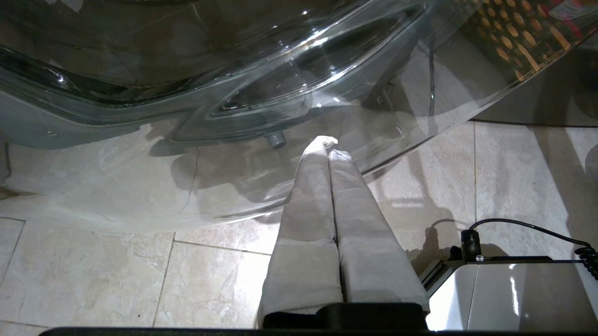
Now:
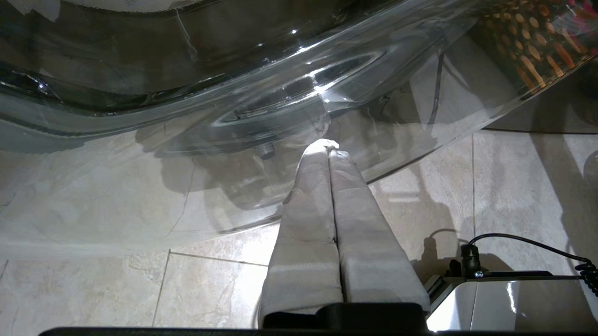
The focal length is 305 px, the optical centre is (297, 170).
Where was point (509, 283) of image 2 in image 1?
[509, 265]
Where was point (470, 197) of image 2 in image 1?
[471, 188]
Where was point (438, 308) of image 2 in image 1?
[438, 291]
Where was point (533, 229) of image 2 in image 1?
[534, 220]
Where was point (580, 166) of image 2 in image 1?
[581, 159]
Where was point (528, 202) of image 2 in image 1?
[529, 194]
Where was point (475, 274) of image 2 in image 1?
[476, 258]
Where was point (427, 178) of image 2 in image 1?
[429, 170]
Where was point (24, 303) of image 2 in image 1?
[31, 288]
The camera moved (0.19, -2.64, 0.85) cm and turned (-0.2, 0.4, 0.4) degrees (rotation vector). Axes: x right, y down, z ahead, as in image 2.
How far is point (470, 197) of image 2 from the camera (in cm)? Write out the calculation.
Same point in image 1: (471, 188)
Lens distortion: small
Without the rotation = (471, 188) rotated by (0.2, -0.4, -0.4) degrees = (468, 186)
Parallax in y = 186 − 197 = -11 px
Pixels from centre = 186 − 170 = 16 px
Depth = (focal length × move down − pixels from centre × move ahead) / parallax = (305 × (-2.64) − 16 × 0.85) / (-11) = (-805.2 − 13.6) / (-11) = -818.8 / (-11) = 74.4 cm
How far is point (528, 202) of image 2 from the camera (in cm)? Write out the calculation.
Same point in image 1: (529, 194)
Lens distortion: small
Without the rotation = (529, 194) rotated by (0.2, -0.4, -0.4) degrees = (526, 191)
Parallax in y = 191 − 202 = -11 px
Pixels from centre = 191 − 170 = 21 px
Depth = (focal length × move down − pixels from centre × move ahead) / parallax = (305 × (-2.64) − 21 × 0.85) / (-11) = (-805.2 − 17.85) / (-11) = -823.05 / (-11) = 74.8 cm
